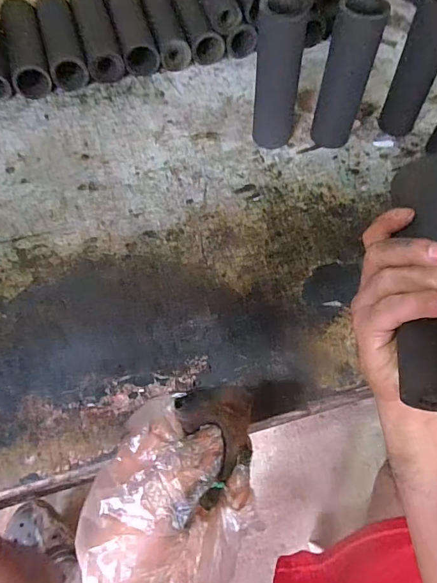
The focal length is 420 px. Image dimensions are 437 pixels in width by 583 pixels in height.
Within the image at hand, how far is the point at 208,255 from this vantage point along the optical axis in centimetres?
51.7

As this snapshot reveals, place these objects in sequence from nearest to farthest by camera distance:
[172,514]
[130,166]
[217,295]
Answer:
[172,514]
[217,295]
[130,166]

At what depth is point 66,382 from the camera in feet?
1.417

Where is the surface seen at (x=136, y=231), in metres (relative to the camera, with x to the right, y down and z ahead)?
(-0.103, -0.075, 0.533)

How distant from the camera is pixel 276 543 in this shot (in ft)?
2.712

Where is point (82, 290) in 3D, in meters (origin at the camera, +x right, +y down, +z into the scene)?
(-0.156, -0.001, 0.487)

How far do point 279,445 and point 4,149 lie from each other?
0.755 metres

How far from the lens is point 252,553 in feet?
2.697

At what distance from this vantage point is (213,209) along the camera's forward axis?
0.554 meters

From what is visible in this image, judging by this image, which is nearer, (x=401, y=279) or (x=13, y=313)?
(x=401, y=279)

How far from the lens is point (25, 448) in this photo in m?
0.397

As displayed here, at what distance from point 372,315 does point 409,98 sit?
17.93 inches

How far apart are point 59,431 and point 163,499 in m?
0.204

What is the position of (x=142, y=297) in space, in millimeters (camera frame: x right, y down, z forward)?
(-87, 7, 485)

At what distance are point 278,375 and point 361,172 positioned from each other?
0.321 m

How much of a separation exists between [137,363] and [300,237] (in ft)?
0.829

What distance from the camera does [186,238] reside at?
52.9cm

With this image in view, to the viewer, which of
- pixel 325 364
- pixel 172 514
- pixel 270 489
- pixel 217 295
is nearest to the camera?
pixel 172 514

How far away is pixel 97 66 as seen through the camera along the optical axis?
2.162 feet

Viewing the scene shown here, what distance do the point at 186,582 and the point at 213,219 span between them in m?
0.399

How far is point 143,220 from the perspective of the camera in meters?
0.542

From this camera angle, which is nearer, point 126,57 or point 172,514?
point 172,514

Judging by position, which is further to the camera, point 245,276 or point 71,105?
point 71,105
